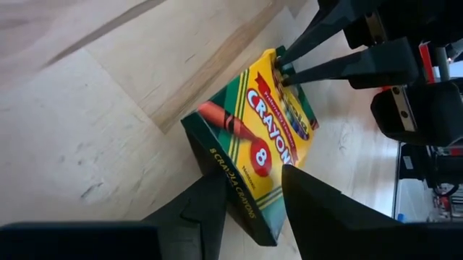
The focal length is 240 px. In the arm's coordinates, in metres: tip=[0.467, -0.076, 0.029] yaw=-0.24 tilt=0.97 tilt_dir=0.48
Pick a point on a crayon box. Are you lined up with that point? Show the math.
Crayon box: pixel (249, 128)
Going straight down, the gripper lands at: (255, 173)
Gap right in the image: about -0.002 m
Gap up in the image: about 0.021 m
Image right, in the arm's axes = (cos(yaw), sin(yaw)) = (cos(-0.24), sin(-0.24)) = (0.971, -0.238)
Image up, in the arm's axes = (-sin(yaw), cos(yaw)) = (0.238, 0.971)
Move = gap right * image right + gap up * image up = -0.002 * (0.971, -0.238) + 0.021 * (0.238, 0.971) = (0.003, 0.021) m
Target = tip + move = (0.467, -0.076) + (0.003, 0.021) = (0.470, -0.055) m
Distance to move = sqrt(0.003^2 + 0.021^2) = 0.021 m
Lined up (within 0.02 m)? 0.021 >= 0.02, so no
